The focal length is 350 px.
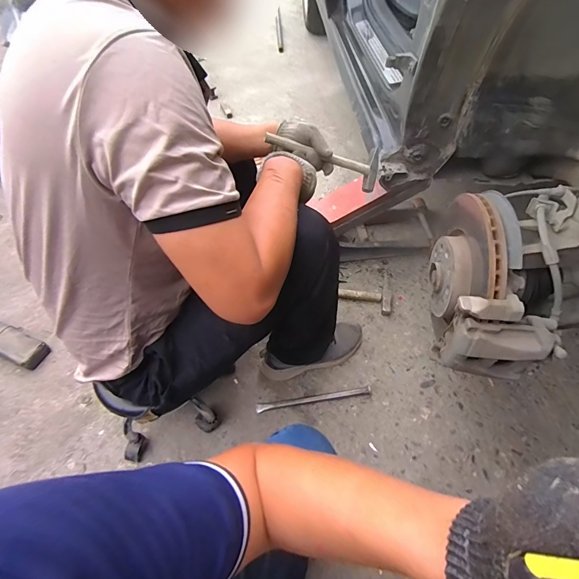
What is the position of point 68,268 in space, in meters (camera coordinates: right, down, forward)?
(-0.280, -0.027, 0.440)

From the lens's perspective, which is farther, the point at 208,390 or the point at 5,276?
the point at 5,276

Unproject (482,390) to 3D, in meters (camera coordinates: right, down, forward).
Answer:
(0.495, 0.259, 0.889)

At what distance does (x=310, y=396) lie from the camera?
893 millimetres

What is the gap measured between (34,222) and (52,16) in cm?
20.5

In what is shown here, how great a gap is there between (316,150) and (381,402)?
24.49 inches

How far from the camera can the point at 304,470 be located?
0.949 feet

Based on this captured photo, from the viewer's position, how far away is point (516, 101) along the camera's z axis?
2.249 ft

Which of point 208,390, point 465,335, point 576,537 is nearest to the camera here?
point 576,537

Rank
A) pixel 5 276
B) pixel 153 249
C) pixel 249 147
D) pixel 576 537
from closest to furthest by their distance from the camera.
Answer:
pixel 576 537
pixel 153 249
pixel 249 147
pixel 5 276

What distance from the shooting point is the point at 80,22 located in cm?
30.9

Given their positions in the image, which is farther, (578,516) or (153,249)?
(153,249)

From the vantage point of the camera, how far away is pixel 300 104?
1.647 m

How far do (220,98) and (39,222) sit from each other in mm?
1440

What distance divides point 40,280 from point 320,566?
72.2 centimetres

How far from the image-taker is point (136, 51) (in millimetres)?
312

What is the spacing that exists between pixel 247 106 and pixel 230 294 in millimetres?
1460

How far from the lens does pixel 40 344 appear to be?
0.915 meters

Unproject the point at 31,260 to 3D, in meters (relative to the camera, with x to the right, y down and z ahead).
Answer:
(-0.332, -0.037, 0.447)

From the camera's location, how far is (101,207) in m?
0.385

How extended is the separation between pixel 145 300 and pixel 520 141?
0.824m

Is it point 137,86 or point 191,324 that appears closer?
point 137,86

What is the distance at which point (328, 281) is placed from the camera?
0.602m
